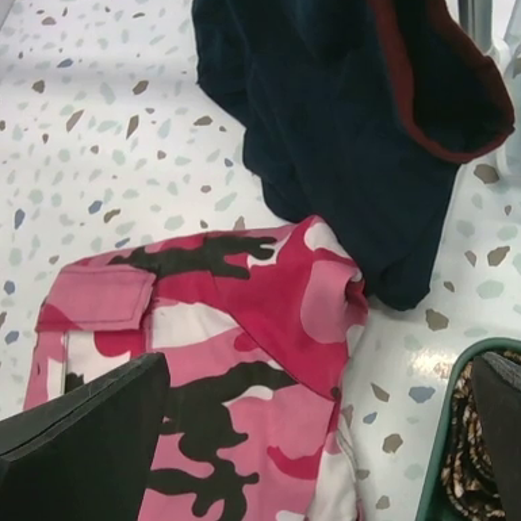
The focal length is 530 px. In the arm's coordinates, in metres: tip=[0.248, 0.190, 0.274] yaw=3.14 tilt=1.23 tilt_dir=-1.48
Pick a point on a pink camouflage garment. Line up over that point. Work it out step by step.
Pink camouflage garment: pixel (255, 314)
Spot straight below the gripper: (413, 441)
Error right in the picture: about -0.109 m
Error up in the picture: about 0.093 m
Picture right, in the arm's axes = (cos(yaw), sin(yaw)) = (cos(3.14), sin(3.14)) = (-1.000, 0.002)
Picture up, in the arm's axes = (-sin(yaw), cos(yaw)) = (-0.002, -1.000)
Move = error right * picture right + error up * picture up = -0.109 * (-1.000, 0.002) + 0.093 * (-0.002, -1.000) = (0.109, -0.093) m
Target = tip + move = (0.248, 0.190) + (0.109, -0.093) = (0.357, 0.097) m
Distance to move = sqrt(0.109^2 + (-0.093)^2) = 0.143 m
Lined up before moving (within 0.02 m)? 0.143 >= 0.02, so no
